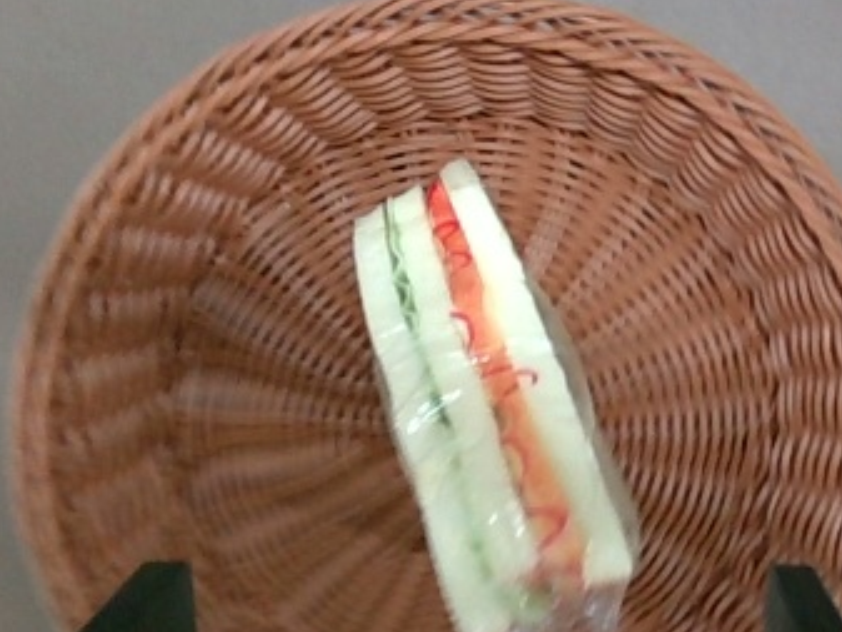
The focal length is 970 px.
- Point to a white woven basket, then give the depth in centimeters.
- Not in view.
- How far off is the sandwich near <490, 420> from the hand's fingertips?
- 10.3 cm.
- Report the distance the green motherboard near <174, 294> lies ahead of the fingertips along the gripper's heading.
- No green motherboard visible.
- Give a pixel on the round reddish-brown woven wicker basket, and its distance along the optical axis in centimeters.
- <753, 258>, 34.1 cm
